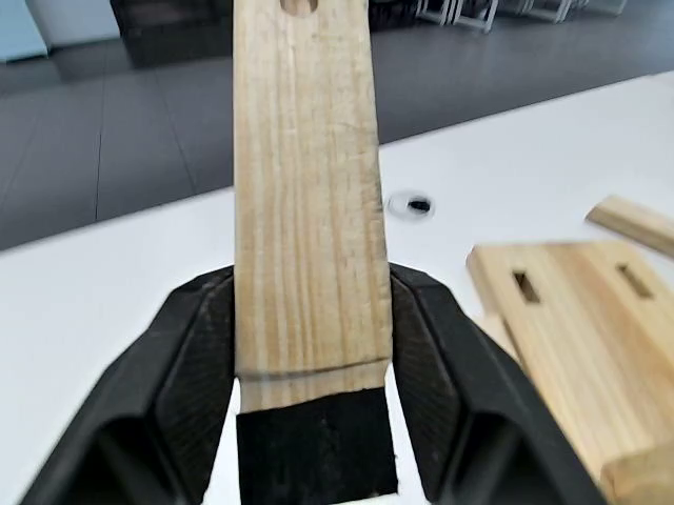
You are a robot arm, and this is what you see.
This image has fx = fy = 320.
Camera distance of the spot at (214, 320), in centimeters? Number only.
7.3
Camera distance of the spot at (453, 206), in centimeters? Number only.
40.7
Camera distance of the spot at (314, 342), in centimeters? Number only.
8.0
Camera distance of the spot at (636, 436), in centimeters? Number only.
18.6
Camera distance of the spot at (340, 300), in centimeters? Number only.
8.2
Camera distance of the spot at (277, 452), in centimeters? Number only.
7.6
